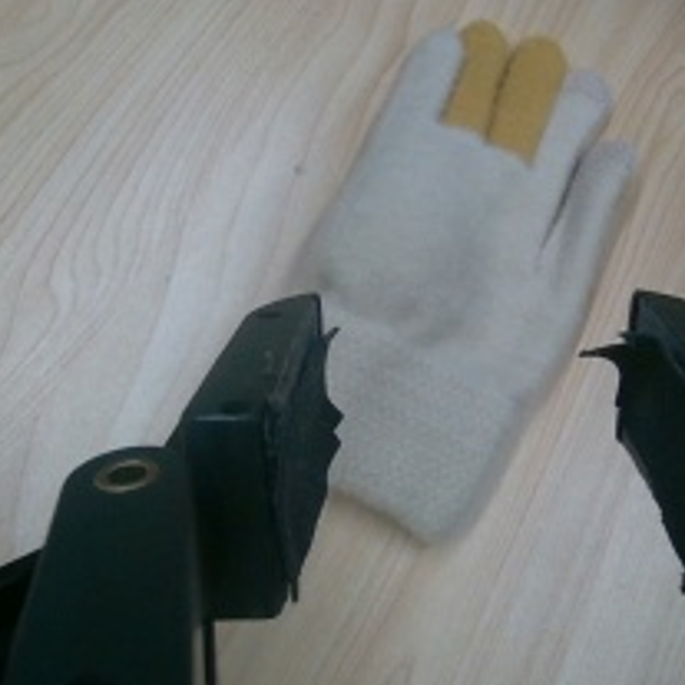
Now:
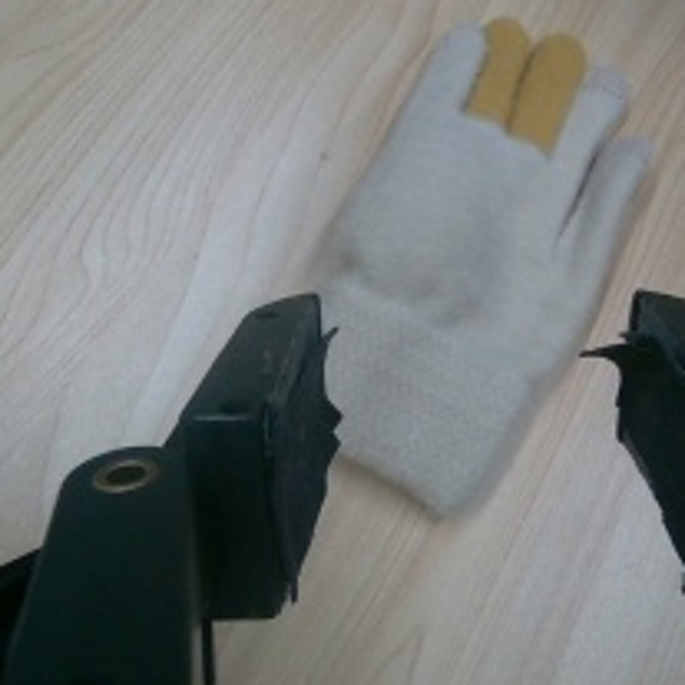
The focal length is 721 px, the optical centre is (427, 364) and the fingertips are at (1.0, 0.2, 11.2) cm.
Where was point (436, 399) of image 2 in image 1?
[419, 422]
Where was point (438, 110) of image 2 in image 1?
[415, 120]
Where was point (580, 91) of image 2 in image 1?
[561, 95]
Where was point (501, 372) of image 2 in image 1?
[485, 391]
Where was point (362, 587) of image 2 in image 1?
[348, 618]
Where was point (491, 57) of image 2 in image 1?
[468, 63]
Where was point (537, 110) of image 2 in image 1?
[517, 117]
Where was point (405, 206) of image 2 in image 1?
[382, 223]
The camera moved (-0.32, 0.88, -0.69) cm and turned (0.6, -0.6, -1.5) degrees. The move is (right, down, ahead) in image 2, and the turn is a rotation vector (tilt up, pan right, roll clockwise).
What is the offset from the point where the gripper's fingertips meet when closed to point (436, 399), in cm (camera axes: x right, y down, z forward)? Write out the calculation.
In image 1: (419, 422)
Lens distortion: small
Corrected for the turn = (419, 422) rotated by (-0.6, 0.6, 1.5) degrees = (425, 429)
Disparity in y = 429 - 399 = 30 px
Pixels from centre = 429 - 364 = 65 px
Depth = (focal length · move down - pixels from centre · move ahead) / disparity = (721 · 0.88 - 65 · (-0.69)) / 30 = (634.48 - (-44.85)) / 30 = 679.33 / 30 = 22.6 cm
Right of the camera = (x - centre x) · depth / focal length = (436 - 427) · 22.6 / 721 = 0.3 cm
Down from the camera = (y - centre y) · depth / focal length = (399 - 364) · 22.6 / 721 = 1.1 cm
Offset = (right, down, depth) - fingertips = (0.3, 1.1, 22.6) - (1.0, 0.2, 11.2) = (-0.7, 0.9, 11.4) cm
Would closing now pinch that exact spot? no
